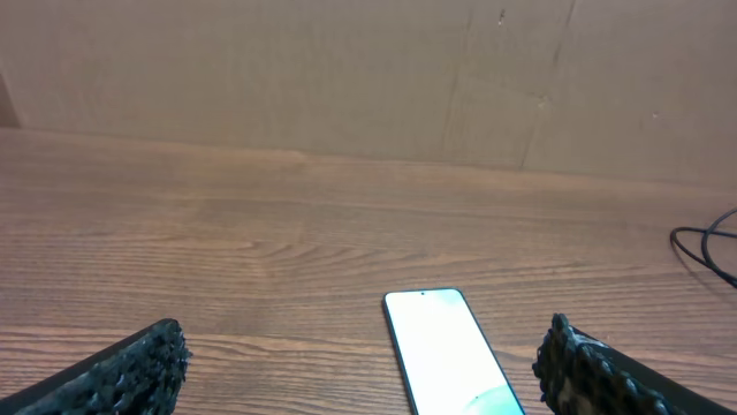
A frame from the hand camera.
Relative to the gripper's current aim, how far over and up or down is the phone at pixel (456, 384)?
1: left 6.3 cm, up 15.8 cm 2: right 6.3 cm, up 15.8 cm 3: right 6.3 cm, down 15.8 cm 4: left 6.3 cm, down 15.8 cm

3

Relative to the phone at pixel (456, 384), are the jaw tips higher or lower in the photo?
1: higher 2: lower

1

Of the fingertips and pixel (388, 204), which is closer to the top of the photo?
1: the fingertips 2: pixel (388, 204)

2

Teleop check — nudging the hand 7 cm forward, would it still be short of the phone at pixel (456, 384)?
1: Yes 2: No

1

